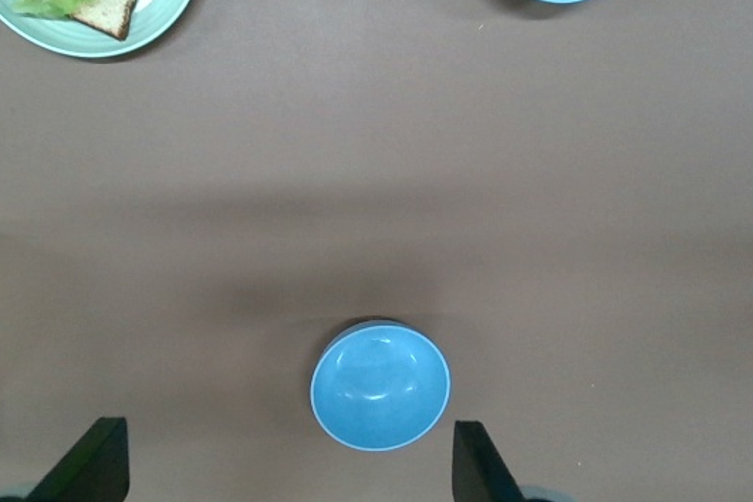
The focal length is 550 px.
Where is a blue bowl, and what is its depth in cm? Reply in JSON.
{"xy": [382, 377], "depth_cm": 56.6}
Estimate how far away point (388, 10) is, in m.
0.496
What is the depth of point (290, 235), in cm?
53.8
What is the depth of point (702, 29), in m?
0.514
